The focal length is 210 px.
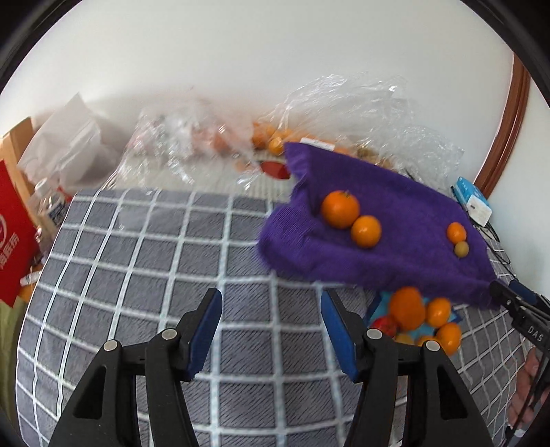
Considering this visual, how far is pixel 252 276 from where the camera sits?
0.559ft

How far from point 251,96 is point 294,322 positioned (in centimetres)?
39.0

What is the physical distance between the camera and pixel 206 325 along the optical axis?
85 mm

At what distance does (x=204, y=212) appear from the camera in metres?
0.208

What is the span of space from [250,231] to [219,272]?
0.054 metres

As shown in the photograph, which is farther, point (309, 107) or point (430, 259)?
point (309, 107)

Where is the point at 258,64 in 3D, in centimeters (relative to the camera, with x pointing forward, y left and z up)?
(29.3, 2.5, 32.3)

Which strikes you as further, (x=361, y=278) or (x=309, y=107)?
(x=309, y=107)

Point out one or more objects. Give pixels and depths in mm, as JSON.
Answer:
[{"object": "checked bed cover", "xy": [138, 247], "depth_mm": 170}, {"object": "smaller orange", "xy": [366, 231], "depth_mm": 197}, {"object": "purple towel", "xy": [405, 220], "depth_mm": 265}]

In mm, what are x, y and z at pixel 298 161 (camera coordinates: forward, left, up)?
(256, -34, 99)

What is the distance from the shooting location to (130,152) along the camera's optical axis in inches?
7.82

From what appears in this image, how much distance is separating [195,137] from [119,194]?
118 mm

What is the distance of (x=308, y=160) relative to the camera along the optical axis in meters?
0.259

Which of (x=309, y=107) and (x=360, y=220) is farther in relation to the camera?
(x=309, y=107)

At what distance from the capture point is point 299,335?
14.6 centimetres

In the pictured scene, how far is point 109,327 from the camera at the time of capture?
11.7 cm

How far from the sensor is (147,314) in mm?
134

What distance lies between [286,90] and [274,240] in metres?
0.328
